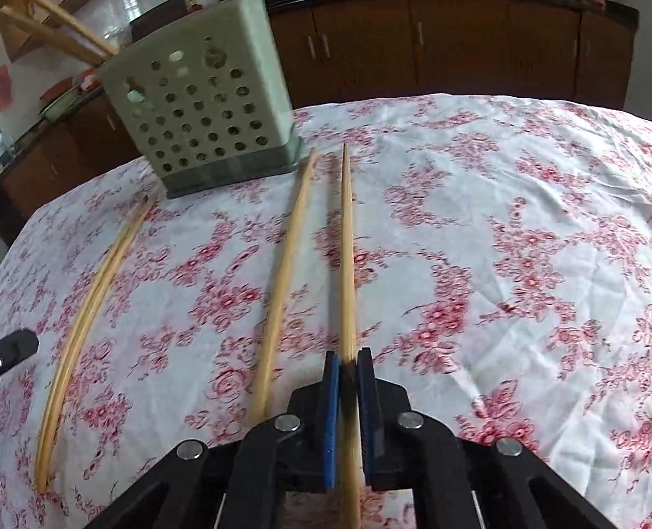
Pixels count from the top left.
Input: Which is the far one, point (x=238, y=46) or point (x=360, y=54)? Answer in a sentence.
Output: Point (x=360, y=54) is the more distant one.
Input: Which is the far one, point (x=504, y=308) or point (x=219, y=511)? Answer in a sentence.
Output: Point (x=504, y=308) is the more distant one.
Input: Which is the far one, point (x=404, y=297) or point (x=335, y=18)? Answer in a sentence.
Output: Point (x=335, y=18) is the more distant one.
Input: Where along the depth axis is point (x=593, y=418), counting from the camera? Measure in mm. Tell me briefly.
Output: Approximately 82 mm.
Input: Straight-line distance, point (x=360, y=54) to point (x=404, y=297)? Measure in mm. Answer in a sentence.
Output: They're about 1283 mm apart.
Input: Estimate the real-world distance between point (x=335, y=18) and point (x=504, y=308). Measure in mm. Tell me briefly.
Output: Estimated: 1292 mm.
